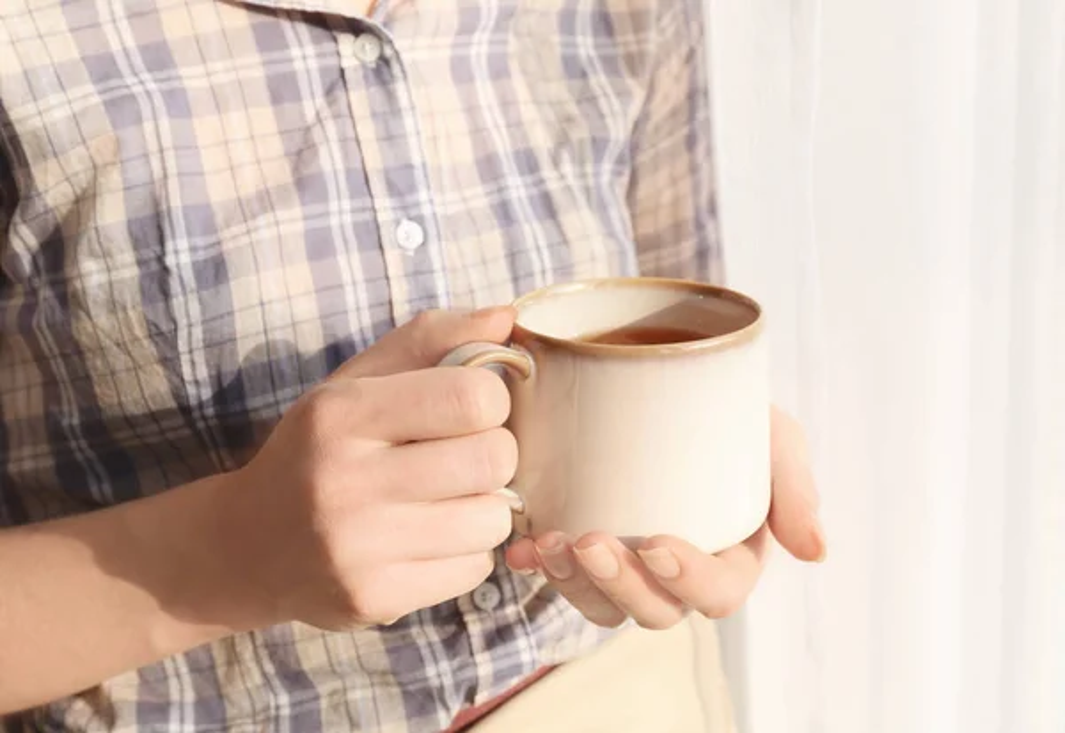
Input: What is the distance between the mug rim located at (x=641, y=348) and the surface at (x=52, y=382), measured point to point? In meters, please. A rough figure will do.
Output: 0.25 m.
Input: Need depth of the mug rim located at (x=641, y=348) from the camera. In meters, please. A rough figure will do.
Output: 0.52 m.
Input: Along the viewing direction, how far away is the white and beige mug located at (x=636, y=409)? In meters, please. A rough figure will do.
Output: 0.53 m.
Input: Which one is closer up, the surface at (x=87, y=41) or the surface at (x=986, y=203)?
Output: The surface at (x=87, y=41).
